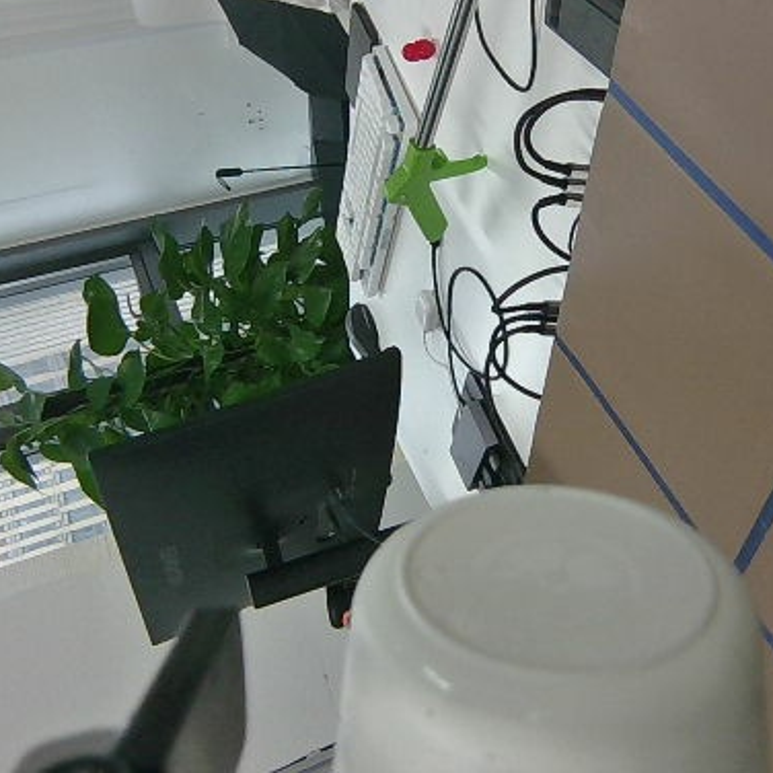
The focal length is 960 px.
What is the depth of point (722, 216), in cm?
54.4
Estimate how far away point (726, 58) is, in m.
0.508
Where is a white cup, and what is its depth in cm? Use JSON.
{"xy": [547, 628], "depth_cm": 12.2}
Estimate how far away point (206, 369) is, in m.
2.947
